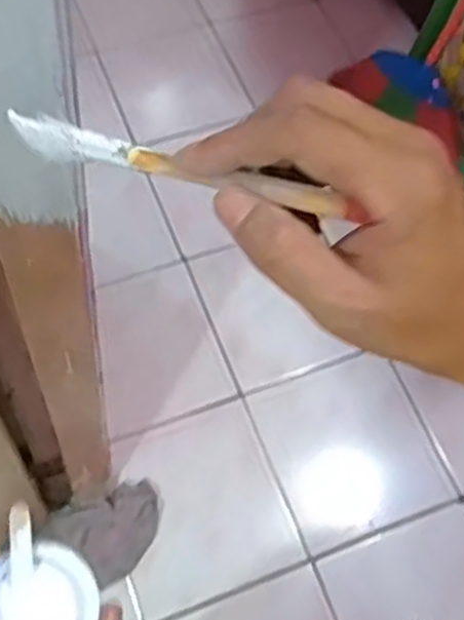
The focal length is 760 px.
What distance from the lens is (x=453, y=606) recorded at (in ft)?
4.530

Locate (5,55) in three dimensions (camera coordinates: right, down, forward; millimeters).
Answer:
(-109, -122, 349)

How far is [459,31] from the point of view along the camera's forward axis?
1561 millimetres

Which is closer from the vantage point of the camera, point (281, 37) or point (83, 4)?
point (83, 4)

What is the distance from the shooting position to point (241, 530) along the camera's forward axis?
136.8 centimetres

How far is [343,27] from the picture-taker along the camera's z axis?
1.885 meters

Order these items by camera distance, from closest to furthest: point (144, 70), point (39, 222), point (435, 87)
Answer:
point (39, 222), point (435, 87), point (144, 70)

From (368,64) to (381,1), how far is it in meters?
0.399

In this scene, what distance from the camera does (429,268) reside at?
26.5 centimetres

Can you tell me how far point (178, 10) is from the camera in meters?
1.842

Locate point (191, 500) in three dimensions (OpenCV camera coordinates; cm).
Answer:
(-7.3, 32.5, 137.2)

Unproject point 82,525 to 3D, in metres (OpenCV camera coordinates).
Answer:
(-0.247, 0.348, 1.287)

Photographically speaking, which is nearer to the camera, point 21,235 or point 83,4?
point 21,235

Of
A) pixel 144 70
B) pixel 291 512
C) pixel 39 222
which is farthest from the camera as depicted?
pixel 144 70

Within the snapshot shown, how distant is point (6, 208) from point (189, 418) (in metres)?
1.034

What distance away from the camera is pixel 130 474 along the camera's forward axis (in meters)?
1.369

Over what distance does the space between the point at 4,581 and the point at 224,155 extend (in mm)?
230

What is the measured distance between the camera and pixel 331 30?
6.253 ft

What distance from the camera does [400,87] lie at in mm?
1599

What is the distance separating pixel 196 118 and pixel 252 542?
37.98 inches

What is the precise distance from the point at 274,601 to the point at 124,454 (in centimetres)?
35.1

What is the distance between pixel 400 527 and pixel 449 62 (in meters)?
0.963

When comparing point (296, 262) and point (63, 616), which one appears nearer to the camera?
point (296, 262)
